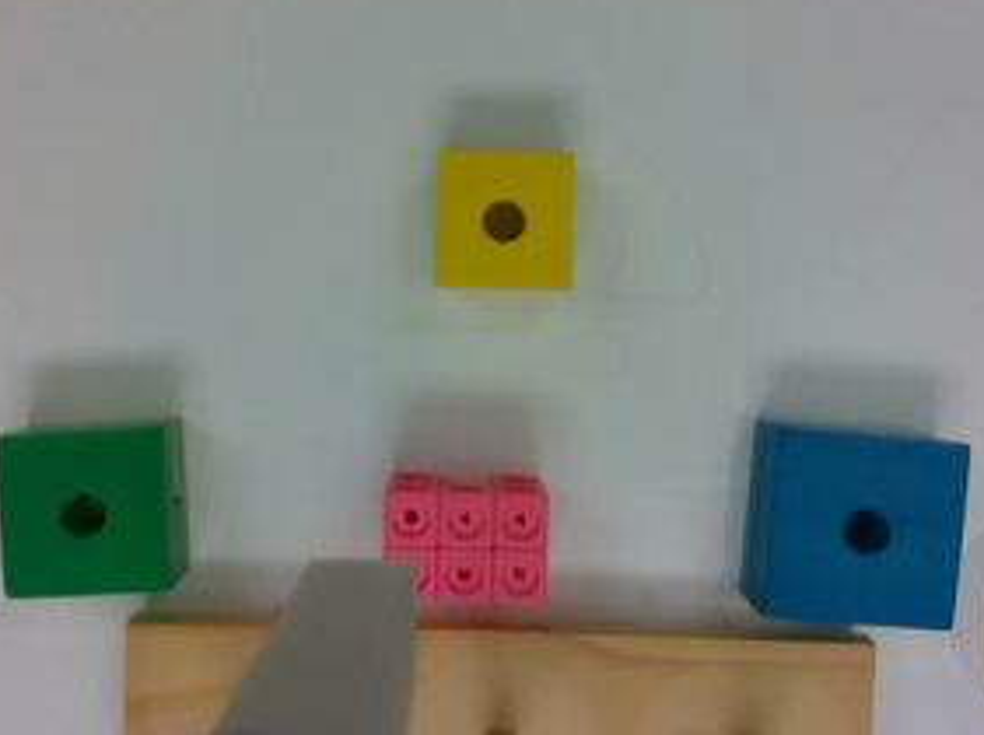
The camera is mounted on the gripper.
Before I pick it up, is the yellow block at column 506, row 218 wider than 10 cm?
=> No.
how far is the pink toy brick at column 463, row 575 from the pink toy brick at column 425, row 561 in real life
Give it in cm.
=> 1.5 cm.
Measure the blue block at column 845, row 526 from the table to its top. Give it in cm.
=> 2.6 cm.
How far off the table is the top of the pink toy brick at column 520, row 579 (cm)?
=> 3.7 cm.
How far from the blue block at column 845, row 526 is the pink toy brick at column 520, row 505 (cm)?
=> 12.3 cm.
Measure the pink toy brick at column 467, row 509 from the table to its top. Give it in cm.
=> 3.6 cm.
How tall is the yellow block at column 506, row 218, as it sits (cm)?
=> 2.8 cm.
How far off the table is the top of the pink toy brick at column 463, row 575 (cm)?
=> 3.6 cm.
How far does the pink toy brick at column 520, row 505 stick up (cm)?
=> 3.7 cm.
